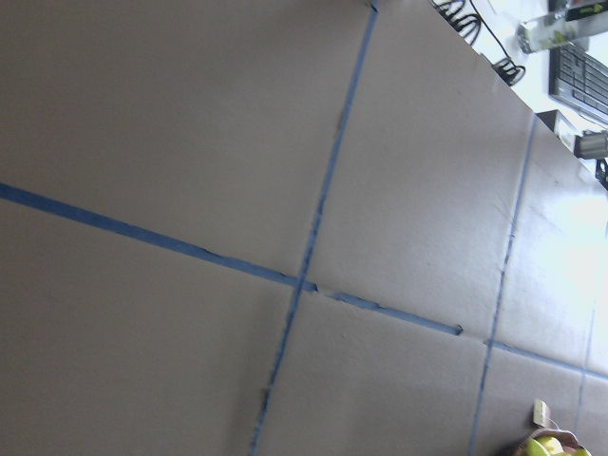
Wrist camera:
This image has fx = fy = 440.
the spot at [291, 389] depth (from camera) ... 0.459 m
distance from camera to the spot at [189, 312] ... 0.388 m
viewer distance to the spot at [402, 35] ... 0.557 m
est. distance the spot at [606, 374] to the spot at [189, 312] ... 1.035 m
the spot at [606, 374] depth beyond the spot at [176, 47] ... 0.628 m
